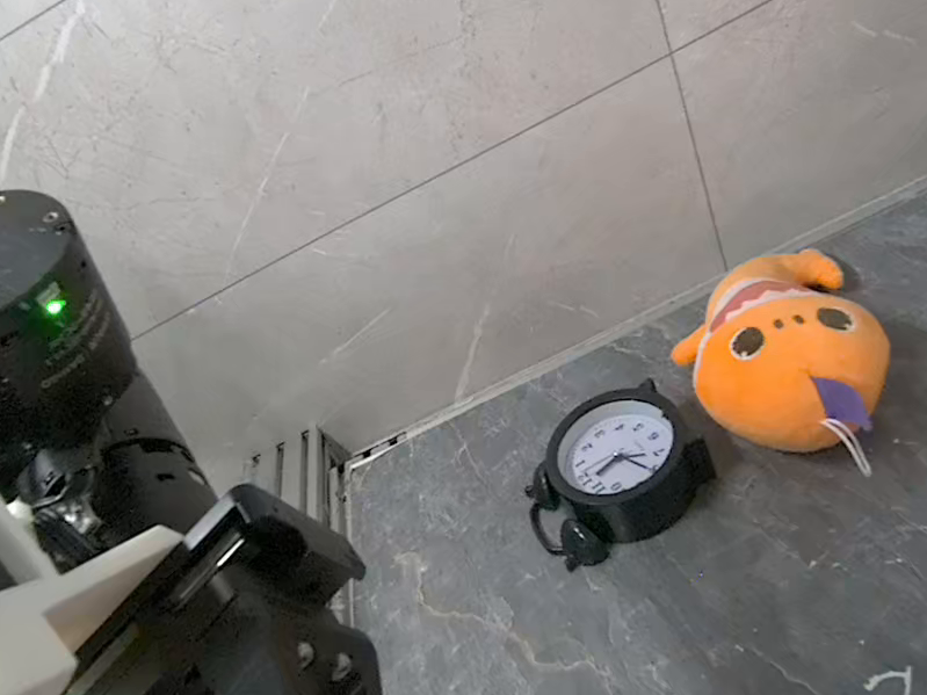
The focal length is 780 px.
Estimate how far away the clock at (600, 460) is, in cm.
56.6
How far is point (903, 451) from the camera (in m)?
0.50
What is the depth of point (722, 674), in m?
0.45
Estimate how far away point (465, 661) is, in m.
0.54
